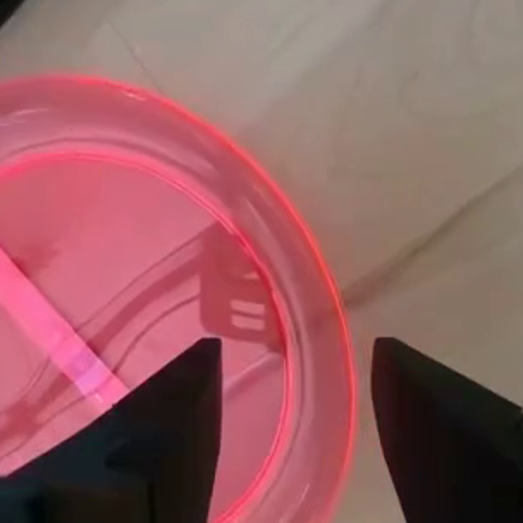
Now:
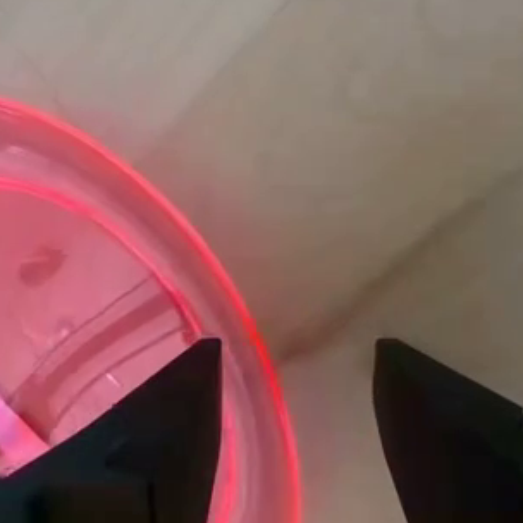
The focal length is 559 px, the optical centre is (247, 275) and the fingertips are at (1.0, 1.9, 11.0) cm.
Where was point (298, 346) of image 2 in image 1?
[355, 297]
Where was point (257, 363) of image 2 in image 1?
[327, 305]
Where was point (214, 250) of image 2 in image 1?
[291, 212]
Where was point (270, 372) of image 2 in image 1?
[340, 311]
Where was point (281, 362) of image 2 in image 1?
[341, 308]
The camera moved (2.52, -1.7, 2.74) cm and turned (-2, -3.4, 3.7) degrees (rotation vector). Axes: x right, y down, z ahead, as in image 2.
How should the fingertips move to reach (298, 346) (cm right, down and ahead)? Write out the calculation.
In image 1: (355, 297)
Lens distortion: small
With the camera's turn undone = (355, 297) rotated by (2, 3.4, -3.7) degrees = (390, 269)
Parallax in x = 390 - 298 = 92 px
Pixels from centre = 390 - 247 = 143 px
Depth = (focal length * move right - pixels from centre * move ahead) / parallax = (559 * 2.52 - 143 * 2.74) / 92 = (1408.68 - 391.82) / 92 = 1016.86 / 92 = 11.1 cm
Right of the camera = (x - centre x) * depth / focal length = (298 - 247) * 11.1 / 559 = 1.0 cm
Down from the camera = (y - centre y) * depth / focal length = (346 - 275) * 11.1 / 559 = 1.4 cm
From the fingertips = (right, down, depth) - fingertips = (1.0, 1.4, 11.1) - (1.0, 1.9, 11.0) = (0.0, -0.5, 0.1) cm
Would the fingertips close on that exact spot? yes
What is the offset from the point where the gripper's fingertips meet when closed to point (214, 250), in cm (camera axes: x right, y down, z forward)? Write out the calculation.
In image 1: (291, 212)
Lens distortion: small
With the camera's turn undone = (291, 212) rotated by (2, 3.4, -3.7) degrees = (320, 188)
Parallax in x = 320 - 214 = 106 px
Pixels from centre = 320 - 247 = 73 px
Depth = (focal length * move right - pixels from centre * move ahead) / parallax = (559 * 2.52 - 73 * 2.74) / 106 = (1408.68 - 200.02) / 106 = 1208.66 / 106 = 11.4 cm
Right of the camera = (x - centre x) * depth / focal length = (214 - 247) * 11.4 / 559 = -0.7 cm
Down from the camera = (y - centre y) * depth / focal length = (250 - 275) * 11.4 / 559 = -0.5 cm
From the fingertips = (right, down, depth) - fingertips = (-0.7, -0.5, 11.4) - (1.0, 1.9, 11.0) = (-1.7, -2.4, 0.4) cm
Would the fingertips close on that exact spot? no
